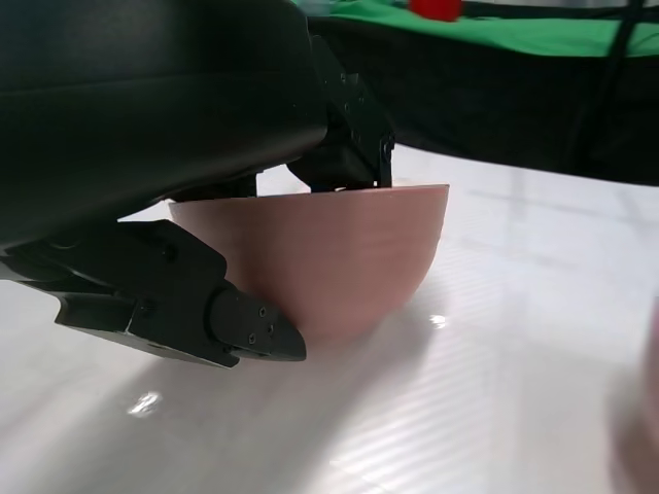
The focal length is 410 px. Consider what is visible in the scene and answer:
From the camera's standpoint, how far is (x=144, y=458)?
138 mm

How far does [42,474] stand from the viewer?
0.132 metres

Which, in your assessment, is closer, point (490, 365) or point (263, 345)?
point (263, 345)

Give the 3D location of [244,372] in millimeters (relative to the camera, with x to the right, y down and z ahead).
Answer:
(-39, 54, 174)

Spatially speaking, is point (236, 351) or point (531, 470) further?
point (531, 470)

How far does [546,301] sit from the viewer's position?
8.93 inches

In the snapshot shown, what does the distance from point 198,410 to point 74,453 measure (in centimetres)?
4.1

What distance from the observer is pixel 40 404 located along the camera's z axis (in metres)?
0.154

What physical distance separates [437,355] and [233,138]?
0.495 ft

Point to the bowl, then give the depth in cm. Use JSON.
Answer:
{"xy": [339, 257], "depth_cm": 11.6}

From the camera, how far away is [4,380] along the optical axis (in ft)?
0.533

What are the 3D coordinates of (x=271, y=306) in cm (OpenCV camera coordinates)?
(-1.9, 1.8, 12.2)

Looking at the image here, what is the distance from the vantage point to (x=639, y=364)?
0.619 ft

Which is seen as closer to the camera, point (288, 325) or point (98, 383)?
point (288, 325)

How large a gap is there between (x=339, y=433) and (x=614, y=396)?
0.390ft

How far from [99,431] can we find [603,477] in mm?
180

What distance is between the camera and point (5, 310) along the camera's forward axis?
197 mm

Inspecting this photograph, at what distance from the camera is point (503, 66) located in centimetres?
70.7
